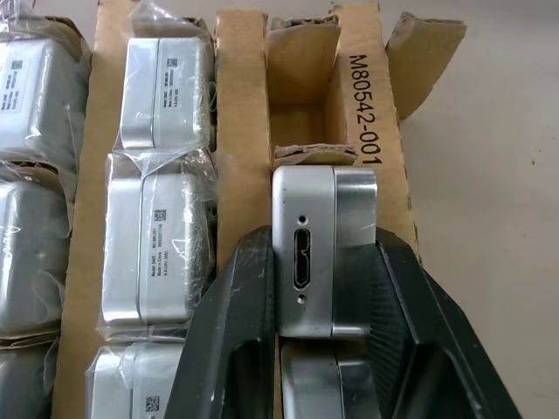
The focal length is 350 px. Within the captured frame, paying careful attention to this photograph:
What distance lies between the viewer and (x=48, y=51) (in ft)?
0.356

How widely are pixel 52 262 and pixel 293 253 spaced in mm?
71

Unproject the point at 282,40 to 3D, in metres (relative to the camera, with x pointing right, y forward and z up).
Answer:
(0.001, 0.124, 0.062)

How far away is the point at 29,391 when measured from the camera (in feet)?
0.288

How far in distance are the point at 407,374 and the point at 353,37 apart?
0.118m

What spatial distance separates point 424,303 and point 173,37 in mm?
120

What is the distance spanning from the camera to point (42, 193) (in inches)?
3.92

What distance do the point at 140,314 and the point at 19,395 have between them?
0.118 feet

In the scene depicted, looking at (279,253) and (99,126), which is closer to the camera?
(279,253)

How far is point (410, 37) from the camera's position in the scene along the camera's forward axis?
11.8 centimetres

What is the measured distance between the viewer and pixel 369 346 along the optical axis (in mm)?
80

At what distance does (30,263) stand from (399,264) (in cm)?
9.6

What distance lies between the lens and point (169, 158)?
0.324ft

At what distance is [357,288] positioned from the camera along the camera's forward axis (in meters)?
0.080

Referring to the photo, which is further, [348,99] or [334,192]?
[348,99]

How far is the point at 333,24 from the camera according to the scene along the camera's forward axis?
0.391 feet

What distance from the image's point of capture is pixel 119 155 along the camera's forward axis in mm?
100

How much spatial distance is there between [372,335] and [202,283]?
45 millimetres

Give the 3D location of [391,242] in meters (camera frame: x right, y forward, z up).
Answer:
(0.027, 0.084, -0.007)

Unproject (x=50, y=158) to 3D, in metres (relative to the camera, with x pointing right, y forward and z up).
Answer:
(-0.068, 0.102, 0.016)

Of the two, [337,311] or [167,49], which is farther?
[167,49]
